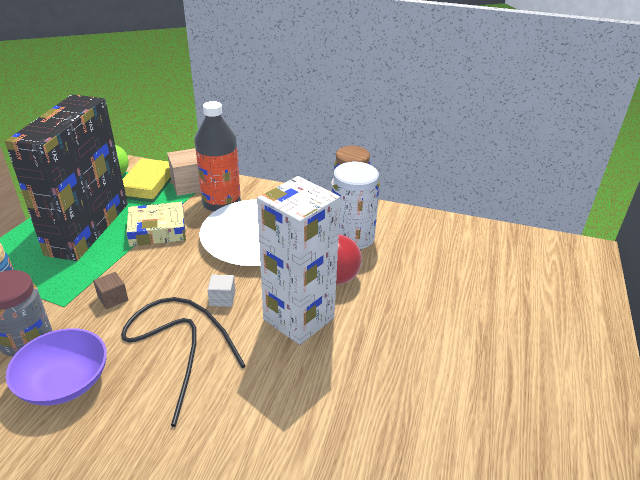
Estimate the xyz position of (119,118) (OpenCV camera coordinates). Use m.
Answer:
(-0.992, -0.601, 2.841)

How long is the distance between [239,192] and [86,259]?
28.0 centimetres

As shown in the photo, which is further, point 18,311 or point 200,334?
point 200,334

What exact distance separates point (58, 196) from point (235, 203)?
0.956ft

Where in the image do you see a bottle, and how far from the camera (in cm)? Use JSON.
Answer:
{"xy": [217, 159], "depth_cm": 95.0}

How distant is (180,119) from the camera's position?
2.847 metres

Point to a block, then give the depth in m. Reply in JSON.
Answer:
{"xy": [110, 290], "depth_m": 0.799}

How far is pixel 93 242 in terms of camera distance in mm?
929

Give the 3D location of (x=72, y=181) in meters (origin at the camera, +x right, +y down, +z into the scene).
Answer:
(-0.366, -0.086, 0.849)

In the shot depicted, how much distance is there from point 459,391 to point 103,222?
62.1cm

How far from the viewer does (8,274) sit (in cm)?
71.8

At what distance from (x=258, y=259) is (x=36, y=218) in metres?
0.335

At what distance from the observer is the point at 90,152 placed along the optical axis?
0.884 metres

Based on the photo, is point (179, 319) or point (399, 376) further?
point (179, 319)

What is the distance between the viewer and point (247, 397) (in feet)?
2.284

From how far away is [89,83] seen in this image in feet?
10.452

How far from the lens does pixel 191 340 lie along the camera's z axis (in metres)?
0.768

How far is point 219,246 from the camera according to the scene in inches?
36.08

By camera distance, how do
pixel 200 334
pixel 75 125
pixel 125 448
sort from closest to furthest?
pixel 125 448 → pixel 200 334 → pixel 75 125
